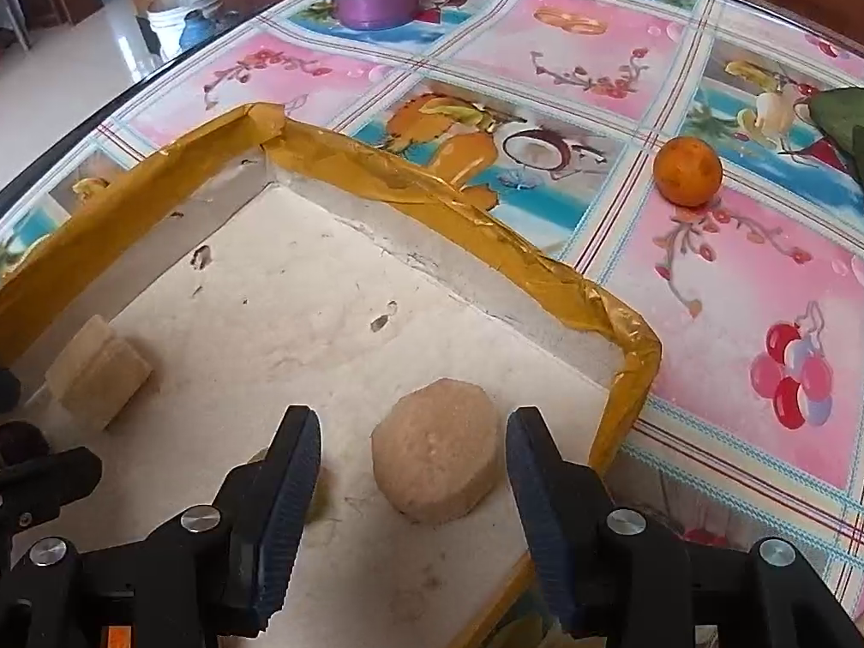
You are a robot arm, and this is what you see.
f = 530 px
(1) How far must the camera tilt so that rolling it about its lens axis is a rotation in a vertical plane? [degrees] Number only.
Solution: 57
